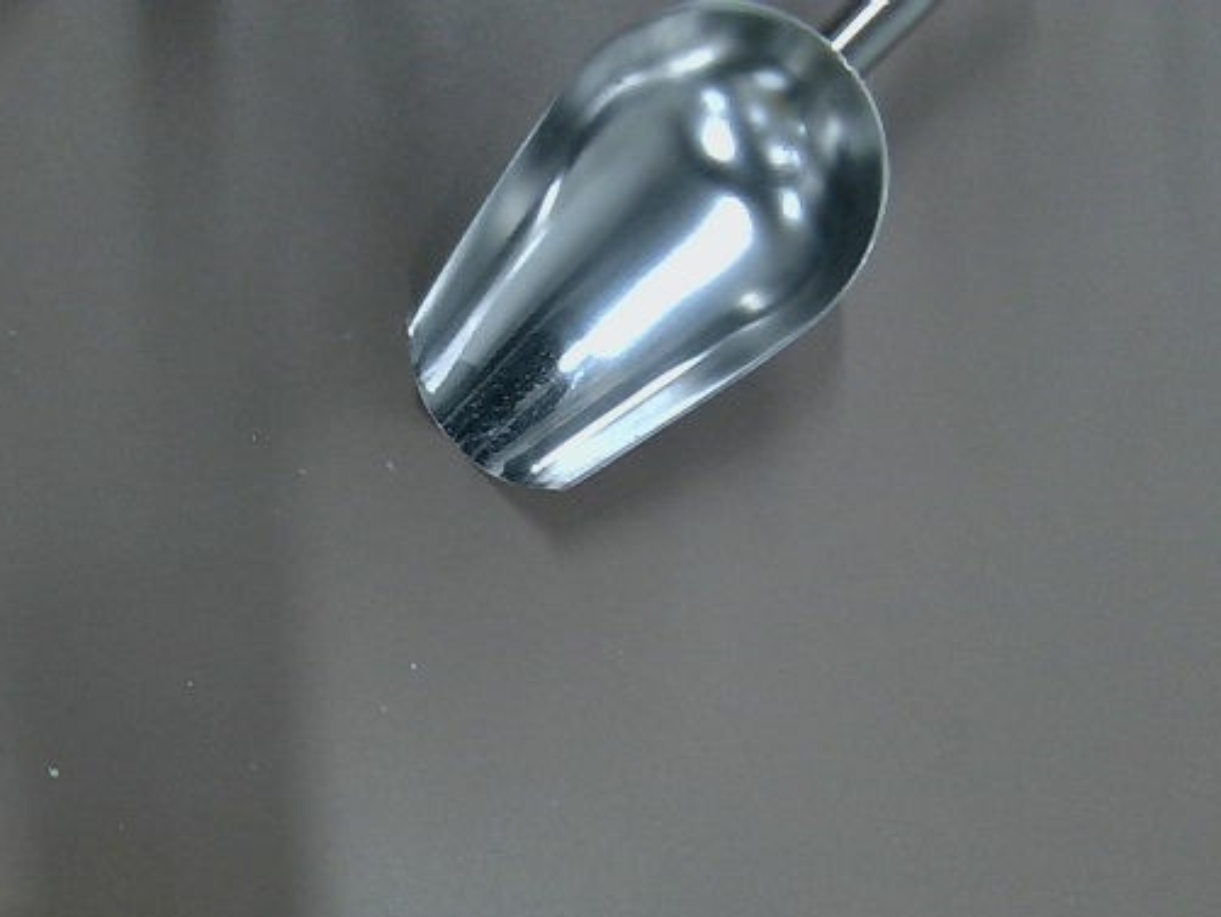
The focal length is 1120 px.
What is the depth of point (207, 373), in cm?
35.5
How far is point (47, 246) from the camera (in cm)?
35.6
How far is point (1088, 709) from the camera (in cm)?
35.3
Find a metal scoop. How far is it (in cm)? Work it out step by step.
Location: (687, 207)
Opposite edges: (548, 115), (818, 317)
Apparent size = √((818 - 548)² + (317 - 115)²) = 337 px
Actual size ≈ 9.6 cm
Distance = focal length · actual size / apparent size = 1120 · 9.6 / 337 = 31.9 cm
